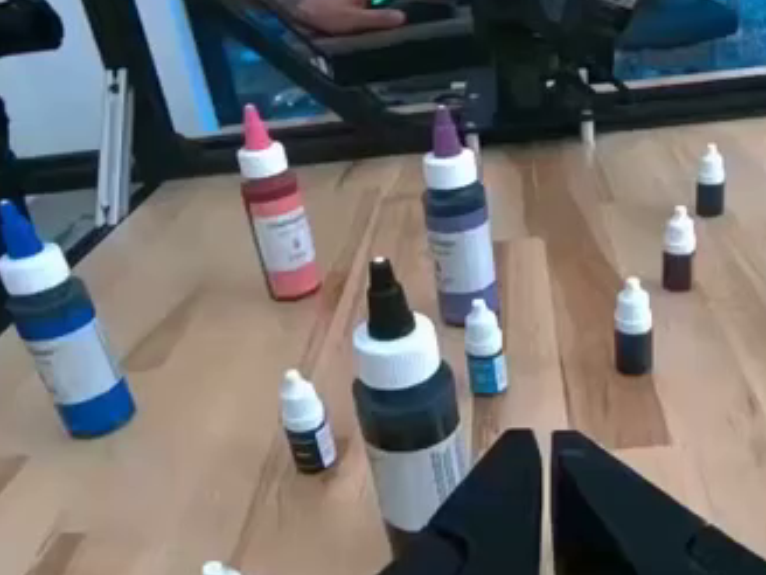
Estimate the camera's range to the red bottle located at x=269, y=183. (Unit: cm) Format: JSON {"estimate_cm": 44.6}
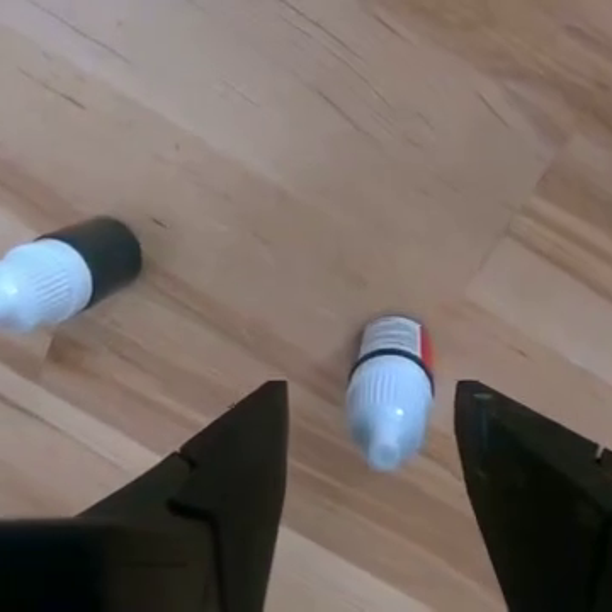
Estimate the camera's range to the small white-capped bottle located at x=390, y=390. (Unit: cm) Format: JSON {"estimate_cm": 10.6}
